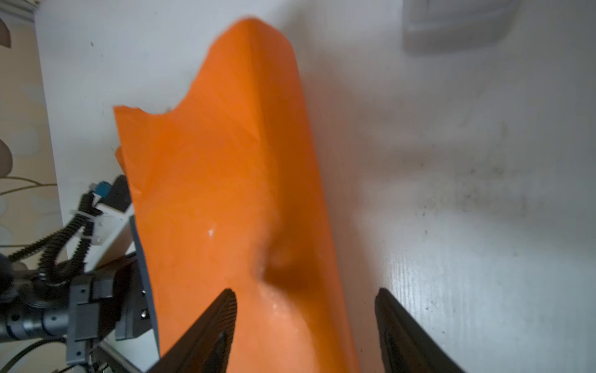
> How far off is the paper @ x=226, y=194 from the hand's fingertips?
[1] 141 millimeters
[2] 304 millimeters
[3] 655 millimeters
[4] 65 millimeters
[4]
